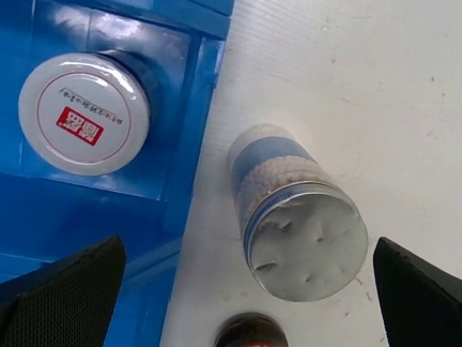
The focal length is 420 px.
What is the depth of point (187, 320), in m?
0.370
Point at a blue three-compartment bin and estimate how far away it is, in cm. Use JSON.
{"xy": [12, 3], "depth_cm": 26.7}
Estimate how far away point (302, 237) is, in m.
0.189
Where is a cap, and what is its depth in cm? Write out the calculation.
Position in the image: (83, 105)
Endpoints: (42, 155), (127, 70)
Apparent span = √((127 - 42)² + (155 - 70)²) = 120 px
Real span ≈ 6.0 cm
Distance from the camera = focal length × real span / apparent span = 420 × 6.0 / 120 = 21.0 cm
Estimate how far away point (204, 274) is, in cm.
35.7
